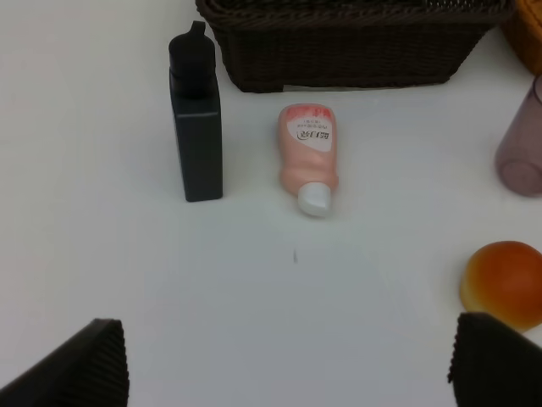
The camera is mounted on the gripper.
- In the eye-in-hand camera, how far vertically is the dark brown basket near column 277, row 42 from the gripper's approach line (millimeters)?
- Up by 29 mm.
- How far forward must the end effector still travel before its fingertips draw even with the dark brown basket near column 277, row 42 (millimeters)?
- 390 mm.
